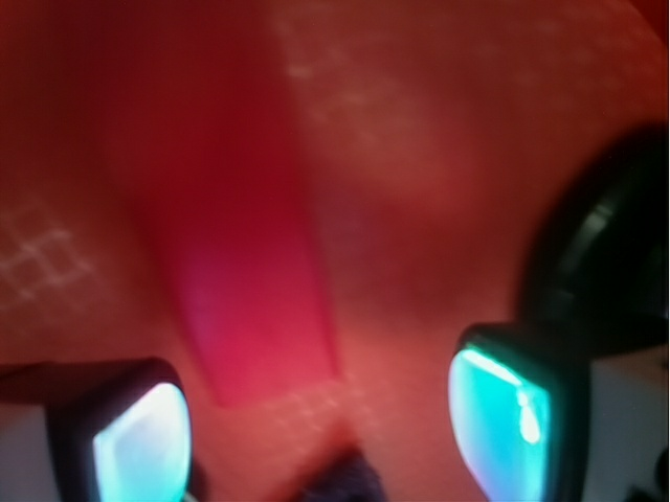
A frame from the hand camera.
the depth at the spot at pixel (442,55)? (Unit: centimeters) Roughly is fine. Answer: 7 centimeters
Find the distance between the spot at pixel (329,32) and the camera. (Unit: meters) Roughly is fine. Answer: 0.07 meters
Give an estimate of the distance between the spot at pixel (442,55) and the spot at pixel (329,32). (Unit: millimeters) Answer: 24 millimeters
